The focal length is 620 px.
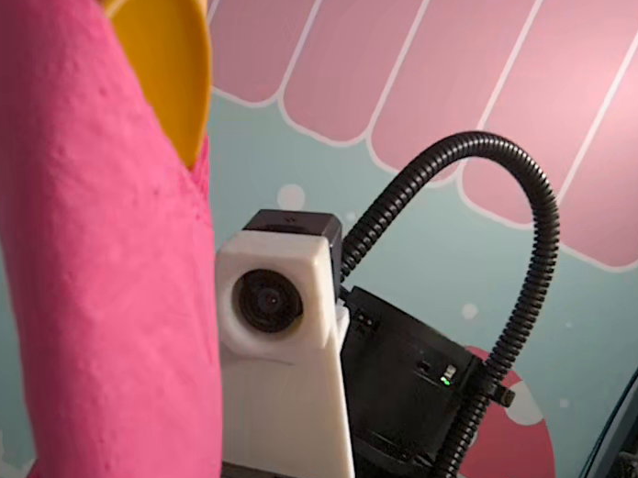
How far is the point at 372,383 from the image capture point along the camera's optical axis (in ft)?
0.875

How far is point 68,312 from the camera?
2.73 inches

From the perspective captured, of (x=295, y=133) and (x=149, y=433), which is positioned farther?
(x=295, y=133)

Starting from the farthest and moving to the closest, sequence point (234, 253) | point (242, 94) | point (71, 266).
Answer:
1. point (242, 94)
2. point (234, 253)
3. point (71, 266)

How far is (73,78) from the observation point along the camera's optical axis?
6.6 centimetres

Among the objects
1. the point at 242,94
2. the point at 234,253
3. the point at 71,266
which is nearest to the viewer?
the point at 71,266

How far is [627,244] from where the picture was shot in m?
0.748

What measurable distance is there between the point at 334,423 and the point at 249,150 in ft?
1.757

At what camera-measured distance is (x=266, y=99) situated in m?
0.704

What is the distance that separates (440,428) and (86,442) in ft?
0.695

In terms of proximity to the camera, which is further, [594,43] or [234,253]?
[594,43]

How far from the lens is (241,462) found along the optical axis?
206 mm

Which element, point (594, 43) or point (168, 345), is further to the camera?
point (594, 43)

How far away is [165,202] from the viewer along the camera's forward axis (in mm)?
79

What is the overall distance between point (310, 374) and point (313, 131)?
1.768 ft

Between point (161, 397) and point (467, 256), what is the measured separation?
0.674m

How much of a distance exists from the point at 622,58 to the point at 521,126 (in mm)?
115

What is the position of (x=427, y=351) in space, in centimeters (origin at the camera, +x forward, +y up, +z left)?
(26.7, -4.3, -4.1)

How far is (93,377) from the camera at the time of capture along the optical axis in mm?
72

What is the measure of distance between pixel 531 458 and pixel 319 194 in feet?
1.184

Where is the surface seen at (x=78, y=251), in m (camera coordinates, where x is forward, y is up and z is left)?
(0.069, -0.001, 0.029)

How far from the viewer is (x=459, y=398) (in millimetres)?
268

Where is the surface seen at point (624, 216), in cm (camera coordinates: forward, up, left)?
(74.6, 2.0, -30.7)
